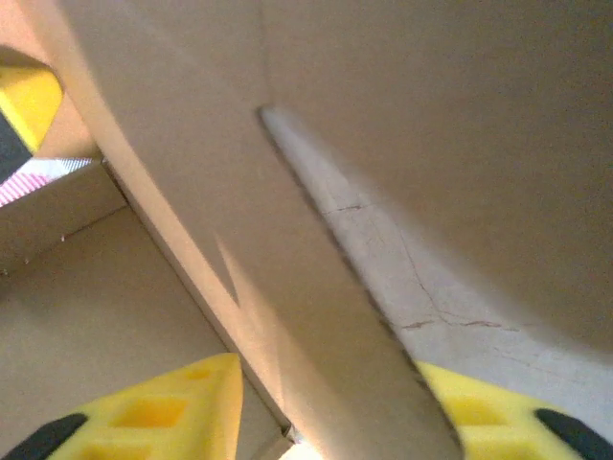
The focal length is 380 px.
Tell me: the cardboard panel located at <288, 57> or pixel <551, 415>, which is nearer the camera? Pixel <551, 415>
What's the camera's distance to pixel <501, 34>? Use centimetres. 12.5 cm
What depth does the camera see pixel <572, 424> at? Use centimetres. 6.0 cm
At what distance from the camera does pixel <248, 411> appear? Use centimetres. 20.4 cm
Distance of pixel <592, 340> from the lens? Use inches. 4.0 in
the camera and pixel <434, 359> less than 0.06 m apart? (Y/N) N
